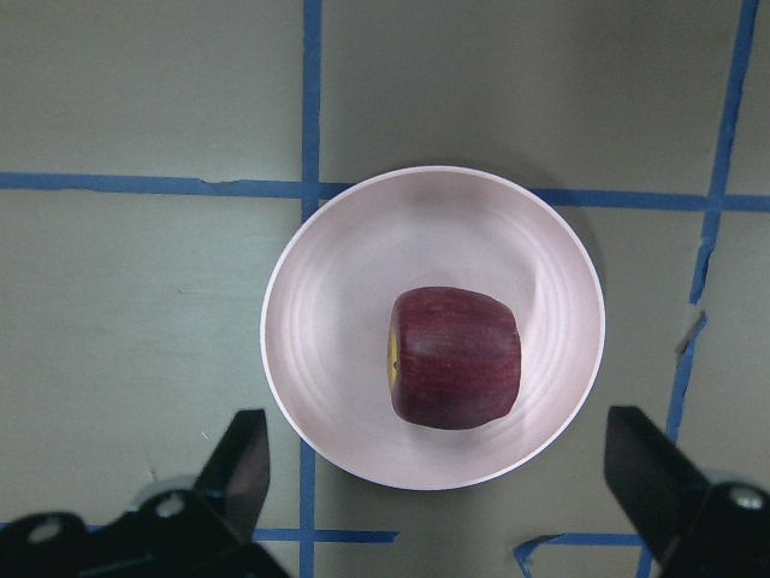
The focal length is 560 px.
**With 9 centimeters more along my pointing direction, would I still be short of the plate @ (x=461, y=228)? (Y/N)**
Y

**With 9 centimeters more along my pointing direction, would I still be short of the apple @ (x=452, y=342)? (Y/N)**
Y

**Would you need to slide right to line up with the apple @ (x=452, y=342)? (Y/N)**
Y

**Where does the plate @ (x=461, y=228) sit, left or right, with respect to the gripper?**
right

**What's the vertical misalignment between the gripper heading and the plate @ (x=461, y=228), seen in the wrist cam?**
3.6 centimeters up

